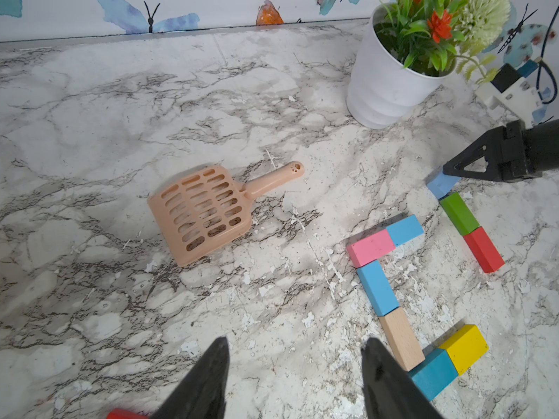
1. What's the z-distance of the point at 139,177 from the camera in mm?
292
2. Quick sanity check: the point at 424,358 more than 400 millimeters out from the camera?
No
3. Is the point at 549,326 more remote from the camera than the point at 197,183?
Yes
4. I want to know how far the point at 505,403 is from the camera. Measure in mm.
276
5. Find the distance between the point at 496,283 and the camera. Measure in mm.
334
